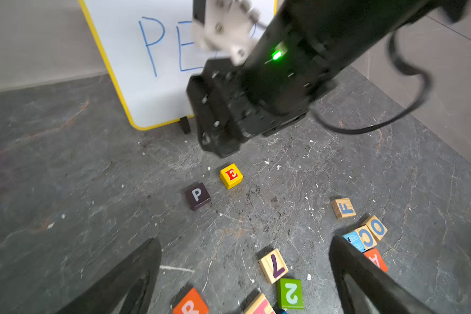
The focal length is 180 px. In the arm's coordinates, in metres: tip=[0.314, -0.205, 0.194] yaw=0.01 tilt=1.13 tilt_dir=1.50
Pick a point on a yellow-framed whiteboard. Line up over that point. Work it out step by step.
Yellow-framed whiteboard: at (145, 88)
Where the gripper would land: (220, 275)
Offset right in the picture ≈ -0.145 m
Offset up in the picture ≈ 0.225 m
Picture right, in the arm's axes = (cos(yaw), sin(yaw)) = (cos(0.01), sin(0.01)) = (1.000, 0.010)
Picture up, in the arm's axes = (-sin(yaw), cos(yaw)) = (-0.010, 1.000)
Move = offset right × picture right + offset up × picture up = -0.145 × (1.000, 0.010) + 0.225 × (-0.010, 1.000) = (-0.147, 0.224) m
New position = tip + move = (0.314, -0.205) + (-0.147, 0.224) = (0.167, 0.019) m
Distance to move = √((-0.147)² + 0.224²) = 0.268 m
Already lined up (within 0.02 m)? 0.268 ≥ 0.02, so no
